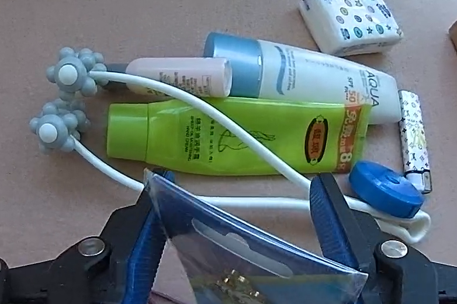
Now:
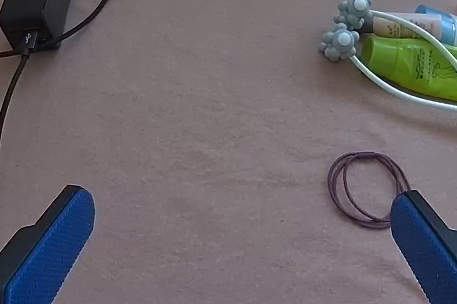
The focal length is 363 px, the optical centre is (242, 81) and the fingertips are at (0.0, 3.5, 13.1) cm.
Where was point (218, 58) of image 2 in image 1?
out of view
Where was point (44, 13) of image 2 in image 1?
out of view
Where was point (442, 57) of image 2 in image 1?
[220, 126]
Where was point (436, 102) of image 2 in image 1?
[215, 199]
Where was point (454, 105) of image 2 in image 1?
[245, 195]
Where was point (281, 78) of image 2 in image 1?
out of view
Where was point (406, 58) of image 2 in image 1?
[164, 134]
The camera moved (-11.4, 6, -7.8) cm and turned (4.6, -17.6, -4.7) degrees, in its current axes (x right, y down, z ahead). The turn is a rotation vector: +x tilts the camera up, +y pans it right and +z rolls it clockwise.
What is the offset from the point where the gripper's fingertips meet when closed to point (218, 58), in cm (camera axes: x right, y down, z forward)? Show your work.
Match in image 1: out of view, so can't triangulate
Estimated depth ≈ 27.3 cm
Right of the camera = (x - centre x) · depth / focal length = (218 - 242) · 27.3 / 363 = -1.8 cm
Down from the camera = (y - centre y) · depth / focal length = (58 - 81) · 27.3 / 363 = -1.7 cm
From the fingertips = (right, down, depth) - fingertips = (-1.8, -1.7, 27.3) - (0.0, 3.5, 13.1) = (-1.8, -5.2, 14.2) cm
Between the fingers? no
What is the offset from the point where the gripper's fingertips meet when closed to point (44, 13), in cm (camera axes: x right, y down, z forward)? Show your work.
Match in image 1: out of view, so can't triangulate
Estimated depth ≈ 22.8 cm
Right of the camera ≈ -14.1 cm
Down from the camera ≈ -4.9 cm
From the fingertips = (right, down, depth) - fingertips = (-14.1, -4.9, 22.8) - (0.0, 3.5, 13.1) = (-14.1, -8.4, 9.7) cm
Between the fingers? no
